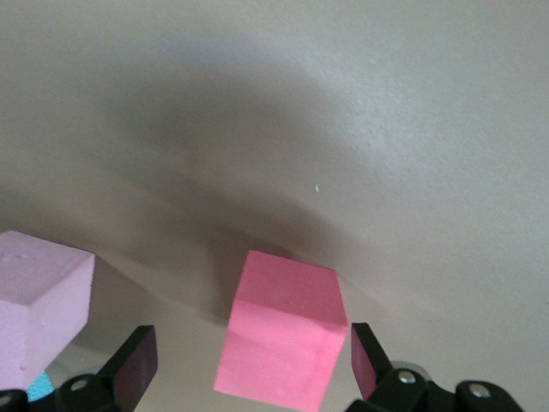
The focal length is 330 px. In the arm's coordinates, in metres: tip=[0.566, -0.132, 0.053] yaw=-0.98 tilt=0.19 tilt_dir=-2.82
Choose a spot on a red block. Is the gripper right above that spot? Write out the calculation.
Red block: at (284, 339)
Where the gripper would land: (255, 325)
Gap right in the picture ≈ 0.014 m
Gap up in the picture ≈ -0.007 m
Picture right, in the arm's axes = (cos(yaw), sin(yaw)) = (cos(-0.98), sin(-0.98)) = (0.557, -0.830)
Picture up, in the arm's axes = (-sin(yaw), cos(yaw)) = (0.830, 0.557)
Move = gap right · picture right + gap up · picture up = 0.014 · (0.557, -0.830) + (-0.007) · (0.830, 0.557) = (0.002, -0.016) m
Target = tip + move = (0.566, -0.132) + (0.002, -0.016) = (0.568, -0.148) m
Length of the move = √(0.002² + (-0.016)²) = 0.016 m
Lined up (within 0.02 m)? 0.016 < 0.02, so yes
